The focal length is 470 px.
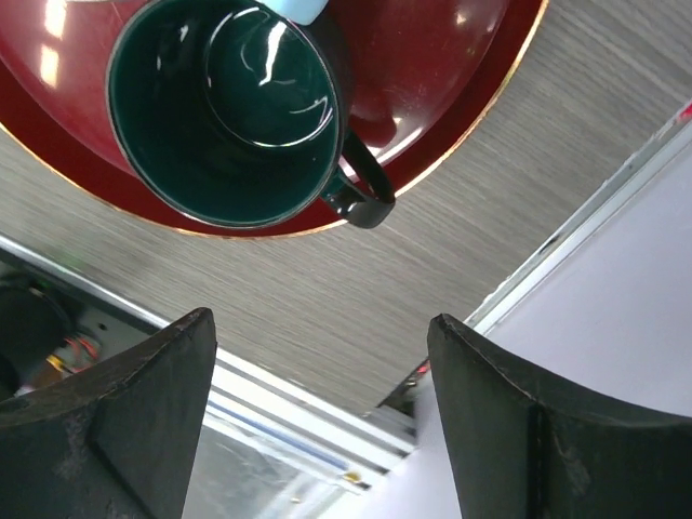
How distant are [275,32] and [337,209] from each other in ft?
0.324

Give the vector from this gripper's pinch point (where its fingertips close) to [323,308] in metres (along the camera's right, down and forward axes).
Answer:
(-0.007, 0.014, 0.172)

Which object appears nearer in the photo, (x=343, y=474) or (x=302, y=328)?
(x=302, y=328)

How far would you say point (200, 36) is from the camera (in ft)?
0.720

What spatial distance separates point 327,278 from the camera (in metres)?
0.308

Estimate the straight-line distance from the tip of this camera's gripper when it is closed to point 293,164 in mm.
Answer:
104

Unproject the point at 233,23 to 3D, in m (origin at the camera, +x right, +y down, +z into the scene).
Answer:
(-0.055, -0.114, 0.224)

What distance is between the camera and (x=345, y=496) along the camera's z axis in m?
0.431

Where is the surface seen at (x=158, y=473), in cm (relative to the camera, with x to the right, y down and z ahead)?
(-4.1, 4.6, 9.9)

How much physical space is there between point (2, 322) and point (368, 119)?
0.860ft

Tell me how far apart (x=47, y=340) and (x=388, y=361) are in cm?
24.4

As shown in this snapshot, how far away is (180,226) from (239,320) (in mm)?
95

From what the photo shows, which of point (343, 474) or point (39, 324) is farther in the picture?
point (343, 474)

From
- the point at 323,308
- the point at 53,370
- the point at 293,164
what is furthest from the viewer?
the point at 53,370

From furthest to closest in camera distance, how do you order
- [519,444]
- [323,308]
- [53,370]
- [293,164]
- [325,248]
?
[53,370], [323,308], [325,248], [293,164], [519,444]

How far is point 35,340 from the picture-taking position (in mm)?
309

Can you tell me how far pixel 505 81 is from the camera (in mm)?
210

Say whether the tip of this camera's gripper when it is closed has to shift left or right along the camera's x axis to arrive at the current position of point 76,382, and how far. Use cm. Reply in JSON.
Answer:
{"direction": "left", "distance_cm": 4.3}

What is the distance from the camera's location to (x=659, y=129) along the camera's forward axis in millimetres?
238

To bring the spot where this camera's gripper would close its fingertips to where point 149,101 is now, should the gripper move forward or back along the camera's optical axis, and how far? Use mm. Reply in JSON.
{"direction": "forward", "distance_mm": 45}

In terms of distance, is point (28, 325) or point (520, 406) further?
point (28, 325)

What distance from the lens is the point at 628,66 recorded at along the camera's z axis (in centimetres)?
22.5

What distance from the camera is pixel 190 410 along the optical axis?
122 millimetres

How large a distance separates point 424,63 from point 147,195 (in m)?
0.172

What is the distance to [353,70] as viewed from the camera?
0.234 m

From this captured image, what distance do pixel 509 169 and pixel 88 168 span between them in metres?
0.239

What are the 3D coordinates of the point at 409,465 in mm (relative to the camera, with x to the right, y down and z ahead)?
(52, 170, 384)
